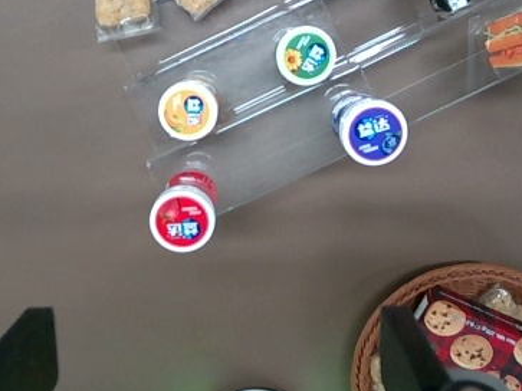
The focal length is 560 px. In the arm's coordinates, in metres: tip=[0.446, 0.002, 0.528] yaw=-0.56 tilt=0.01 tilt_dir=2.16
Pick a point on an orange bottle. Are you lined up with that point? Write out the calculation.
Orange bottle: at (187, 108)
Spot straight below the gripper: (257, 112)
Gap right in the picture ≈ -0.062 m
Gap up in the picture ≈ 0.021 m
Picture right, in the arm's axes = (cos(yaw), sin(yaw)) = (cos(-0.56), sin(-0.56)) = (0.847, -0.531)
Picture up, in the arm's axes = (-sin(yaw), cos(yaw)) = (0.531, 0.847)
Move = gap right × picture right + gap up × picture up = -0.062 × (0.847, -0.531) + 0.021 × (0.531, 0.847) = (-0.041, 0.051) m
New position = tip + move = (0.446, 0.002) + (-0.041, 0.051) = (0.405, 0.053) m
Distance to move = √((-0.041)² + 0.051²) = 0.065 m
Lined up (within 0.02 m)? 0.065 ≥ 0.02, so no
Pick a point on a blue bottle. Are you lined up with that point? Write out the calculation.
Blue bottle: at (373, 130)
Spot straight below the gripper: (257, 112)
Gap right in the picture ≈ 0.099 m
Gap up in the picture ≈ 0.006 m (measured parallel to the ground, though from here the point appears below the landing spot)
Picture right, in the arm's axes = (cos(yaw), sin(yaw)) = (cos(-0.56), sin(-0.56)) = (0.847, -0.531)
Picture up, in the arm's axes = (-sin(yaw), cos(yaw)) = (0.531, 0.847)
Move = gap right × picture right + gap up × picture up = 0.099 × (0.847, -0.531) + 0.006 × (0.531, 0.847) = (0.087, -0.047) m
New position = tip + move = (0.446, 0.002) + (0.087, -0.047) = (0.533, -0.045) m
Distance to move = √(0.087² + (-0.047)²) = 0.099 m
Lined up (within 0.02 m)? 0.099 ≥ 0.02, so no
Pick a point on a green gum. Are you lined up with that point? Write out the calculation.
Green gum: at (307, 53)
Spot straight below the gripper: (257, 112)
Gap right in the picture ≈ 0.050 m
Gap up in the picture ≈ 0.069 m
Picture right, in the arm's axes = (cos(yaw), sin(yaw)) = (cos(-0.56), sin(-0.56)) = (0.847, -0.531)
Picture up, in the arm's axes = (-sin(yaw), cos(yaw)) = (0.531, 0.847)
Move = gap right × picture right + gap up × picture up = 0.050 × (0.847, -0.531) + 0.069 × (0.531, 0.847) = (0.079, 0.032) m
New position = tip + move = (0.446, 0.002) + (0.079, 0.032) = (0.525, 0.034) m
Distance to move = √(0.079² + 0.032²) = 0.085 m
Lined up (within 0.02 m)? 0.085 ≥ 0.02, so no
